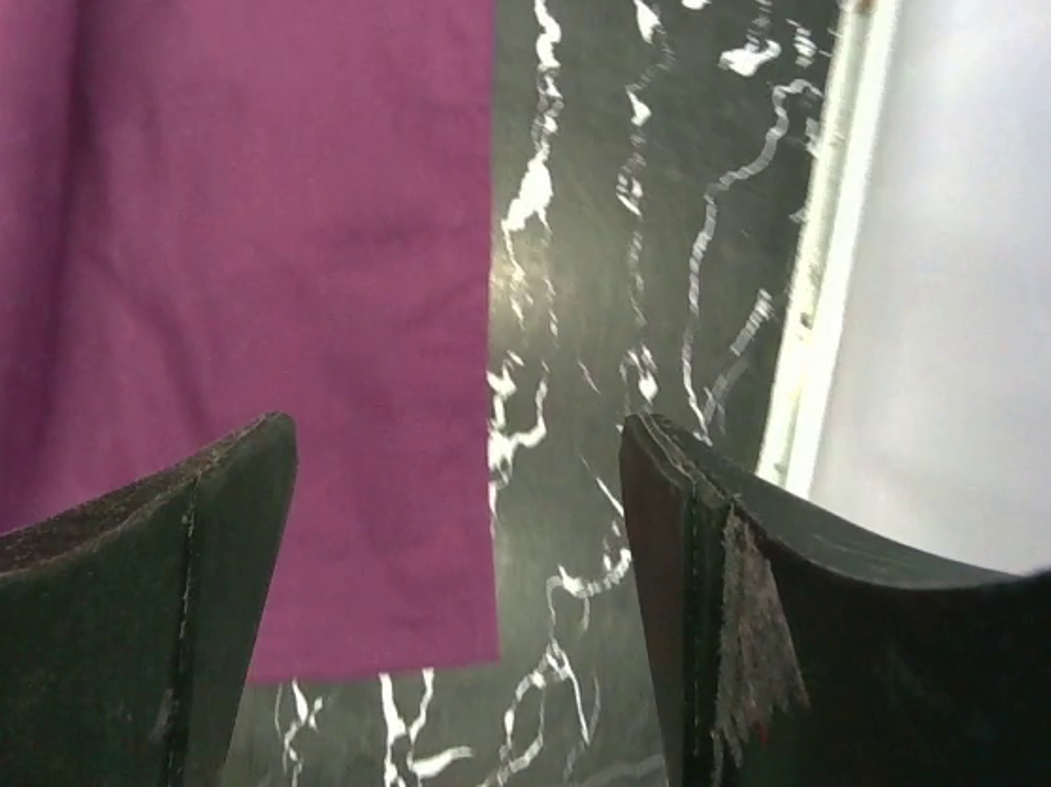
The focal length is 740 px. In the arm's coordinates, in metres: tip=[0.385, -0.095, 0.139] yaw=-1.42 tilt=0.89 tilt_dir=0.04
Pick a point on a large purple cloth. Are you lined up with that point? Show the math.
Large purple cloth: pixel (191, 108)
Where the gripper would land if lowered vertically: (418, 388)
Error right in the picture ≈ -0.078 m
Error up in the picture ≈ 0.097 m
Picture right, in the arm's axes = (cos(yaw), sin(yaw)) = (cos(-1.42), sin(-1.42)) = (0.150, -0.989)
Picture up, in the arm's axes = (-sin(yaw), cos(yaw)) = (0.989, 0.150)
Move = error right · picture right + error up · picture up = -0.078 · (0.150, -0.989) + 0.097 · (0.989, 0.150) = (0.084, 0.092) m
Target = tip + move = (0.385, -0.095) + (0.084, 0.092) = (0.469, -0.003) m
Distance to move = √(0.084² + 0.092²) = 0.125 m
Lined up (within 0.02 m)? 0.125 ≥ 0.02, so no
